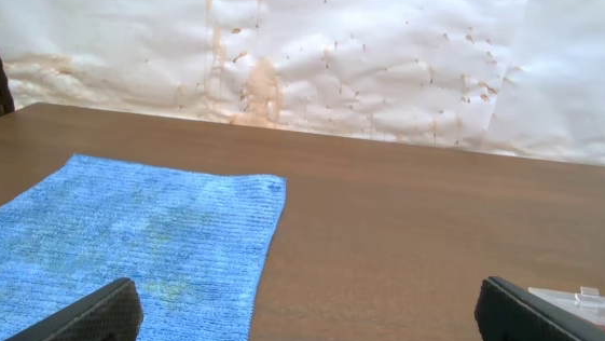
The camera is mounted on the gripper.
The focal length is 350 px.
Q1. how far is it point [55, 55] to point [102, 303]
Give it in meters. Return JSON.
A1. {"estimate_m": 0.689}

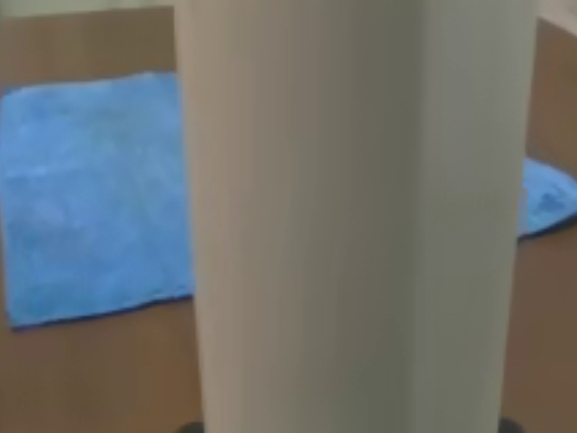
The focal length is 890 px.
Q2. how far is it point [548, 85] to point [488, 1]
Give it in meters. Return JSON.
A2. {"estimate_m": 0.642}

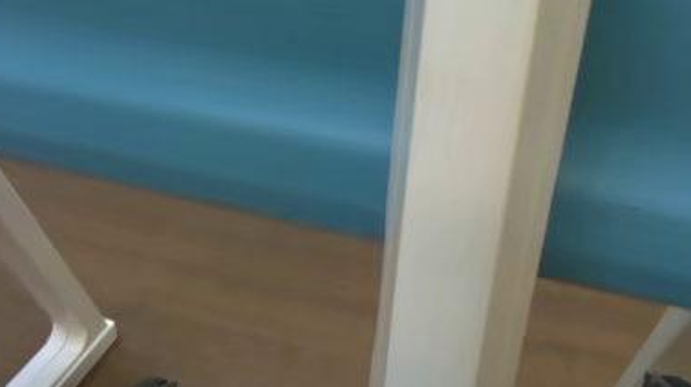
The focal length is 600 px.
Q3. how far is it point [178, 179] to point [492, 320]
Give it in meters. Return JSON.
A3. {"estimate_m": 0.077}

